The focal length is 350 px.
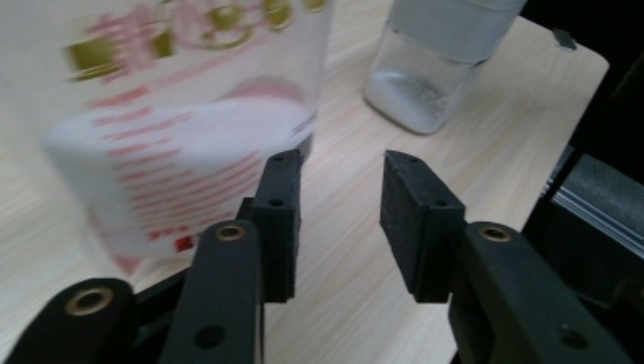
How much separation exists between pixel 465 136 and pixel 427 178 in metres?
0.217

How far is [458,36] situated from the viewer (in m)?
0.219

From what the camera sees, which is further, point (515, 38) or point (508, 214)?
point (515, 38)

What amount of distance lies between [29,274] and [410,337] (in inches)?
7.35

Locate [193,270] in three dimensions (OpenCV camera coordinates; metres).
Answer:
(-0.023, 0.016, 0.063)

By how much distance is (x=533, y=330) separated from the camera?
0.051 m

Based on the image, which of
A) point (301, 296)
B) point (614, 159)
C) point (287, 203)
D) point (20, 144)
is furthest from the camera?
point (614, 159)

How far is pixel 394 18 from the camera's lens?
0.763 ft

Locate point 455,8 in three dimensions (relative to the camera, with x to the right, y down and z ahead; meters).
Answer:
(0.080, -0.104, 0.209)

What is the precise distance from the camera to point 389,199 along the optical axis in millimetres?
108

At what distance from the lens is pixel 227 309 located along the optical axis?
2.14 inches

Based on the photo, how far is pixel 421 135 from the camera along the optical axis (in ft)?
0.918

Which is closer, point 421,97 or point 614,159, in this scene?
point 421,97

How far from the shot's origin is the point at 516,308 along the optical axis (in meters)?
0.055

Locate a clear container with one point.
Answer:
(429, 76)

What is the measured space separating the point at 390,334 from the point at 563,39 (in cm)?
45.8

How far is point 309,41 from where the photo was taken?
13.4 centimetres

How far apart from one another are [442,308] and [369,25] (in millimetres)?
308
